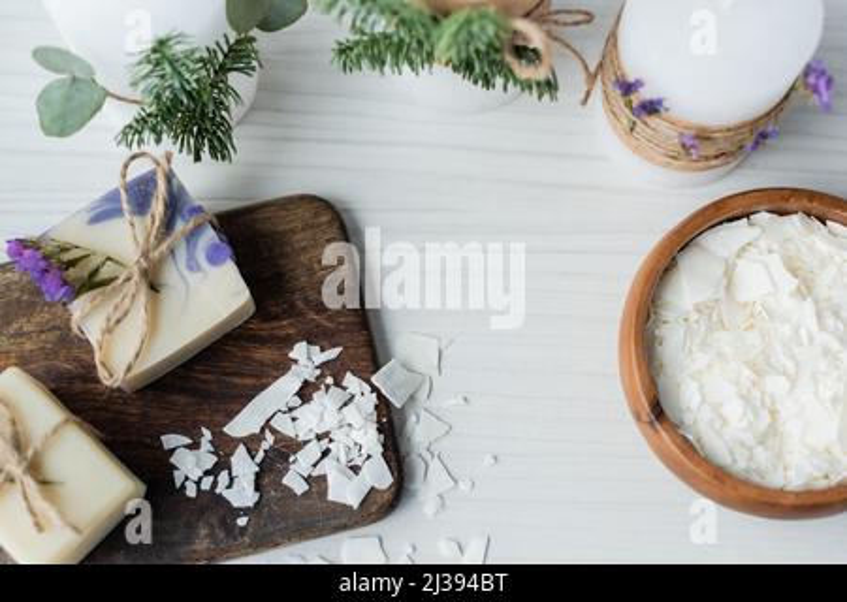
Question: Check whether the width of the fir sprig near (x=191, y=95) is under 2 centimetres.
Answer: no

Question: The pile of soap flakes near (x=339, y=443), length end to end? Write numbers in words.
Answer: fourteen centimetres

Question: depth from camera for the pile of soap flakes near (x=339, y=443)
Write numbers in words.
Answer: seventy-one centimetres

